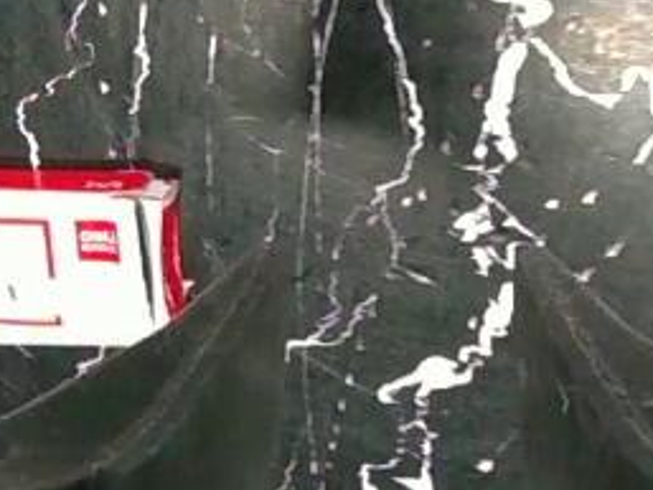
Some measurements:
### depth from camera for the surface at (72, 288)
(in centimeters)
about 22.5 cm

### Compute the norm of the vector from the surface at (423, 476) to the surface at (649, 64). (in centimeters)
about 11.9 cm

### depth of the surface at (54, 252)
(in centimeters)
about 22.1 cm

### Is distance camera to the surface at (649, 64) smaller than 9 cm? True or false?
false

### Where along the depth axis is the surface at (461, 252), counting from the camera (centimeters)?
about 22.4 cm

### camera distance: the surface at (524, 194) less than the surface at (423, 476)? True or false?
true

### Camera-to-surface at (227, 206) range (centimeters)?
about 22.5 cm

